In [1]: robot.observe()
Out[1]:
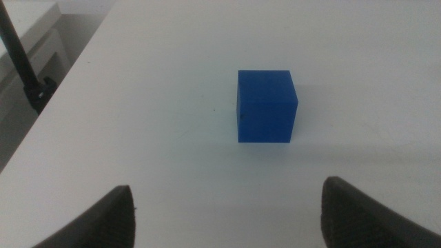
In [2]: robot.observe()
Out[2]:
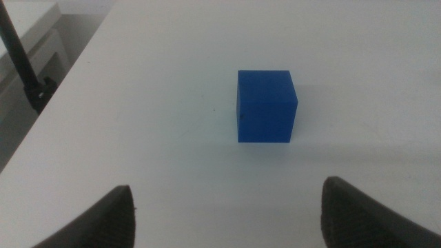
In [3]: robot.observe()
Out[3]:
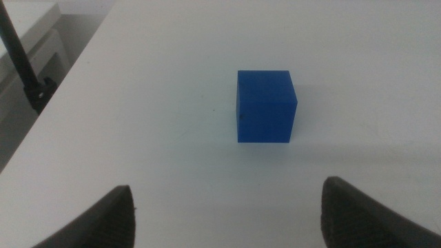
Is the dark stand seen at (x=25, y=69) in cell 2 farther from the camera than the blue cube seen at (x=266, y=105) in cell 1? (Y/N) Y.
